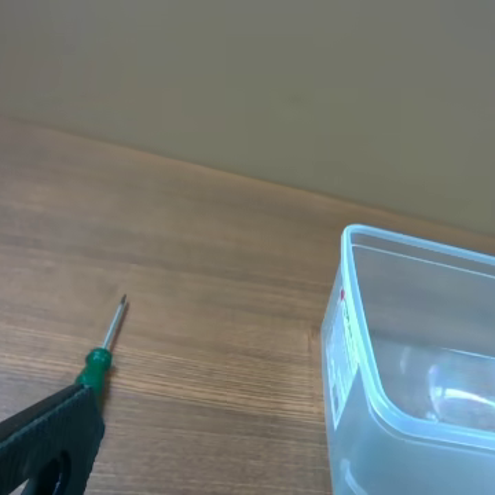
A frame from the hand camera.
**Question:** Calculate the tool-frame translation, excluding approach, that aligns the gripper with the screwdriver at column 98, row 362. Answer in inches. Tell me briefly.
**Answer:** The gripper should go 5.3in to the left and 4.4in down.

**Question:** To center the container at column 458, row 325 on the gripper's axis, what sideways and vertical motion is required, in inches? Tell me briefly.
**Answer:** Move 4.9in to the right and 6.1in down.

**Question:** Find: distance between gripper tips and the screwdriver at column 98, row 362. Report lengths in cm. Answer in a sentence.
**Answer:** From the end effector fingertips to the screwdriver at column 98, row 362 it is 22.7cm.

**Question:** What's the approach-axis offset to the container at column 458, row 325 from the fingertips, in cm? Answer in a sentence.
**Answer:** In the pointing direction, the distance still to close between the jaws and the container at column 458, row 325 is 24.6cm.

